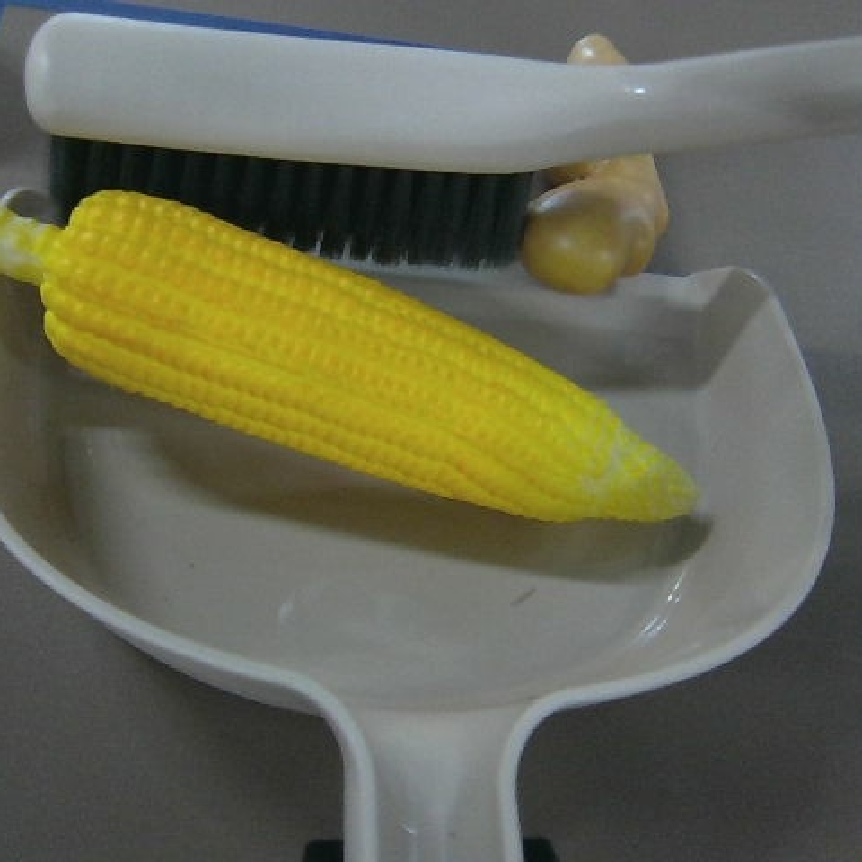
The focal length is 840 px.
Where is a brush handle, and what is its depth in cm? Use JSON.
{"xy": [108, 79], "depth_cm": 18.8}
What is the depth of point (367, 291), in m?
0.212
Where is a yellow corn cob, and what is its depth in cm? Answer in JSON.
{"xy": [176, 306], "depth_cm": 20.2}
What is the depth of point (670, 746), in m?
0.222
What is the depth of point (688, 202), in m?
0.316
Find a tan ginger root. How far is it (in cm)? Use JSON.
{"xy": [595, 228], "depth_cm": 26.3}
